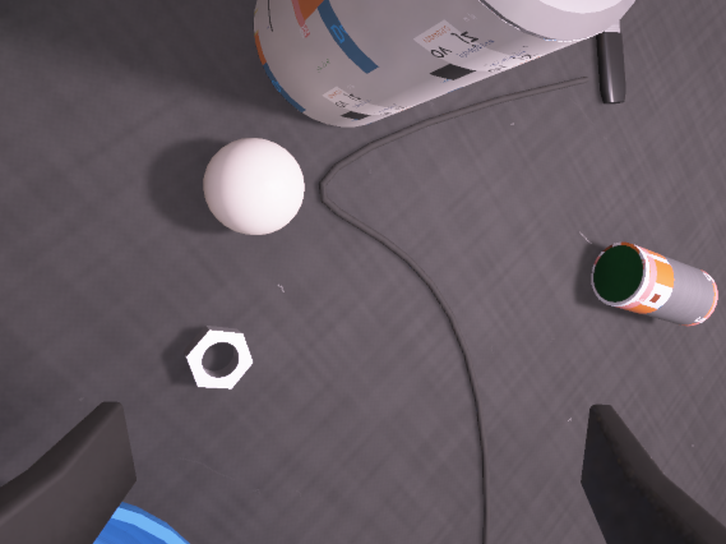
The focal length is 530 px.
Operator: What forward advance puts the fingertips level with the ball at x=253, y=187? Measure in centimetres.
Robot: 7.9
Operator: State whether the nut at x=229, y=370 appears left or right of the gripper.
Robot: left
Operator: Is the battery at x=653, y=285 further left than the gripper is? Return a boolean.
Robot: False
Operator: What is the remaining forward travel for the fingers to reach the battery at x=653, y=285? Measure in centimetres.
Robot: 15.7
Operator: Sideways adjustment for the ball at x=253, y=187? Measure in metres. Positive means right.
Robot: -0.039
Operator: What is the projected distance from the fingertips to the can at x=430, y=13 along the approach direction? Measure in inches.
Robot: 1.5
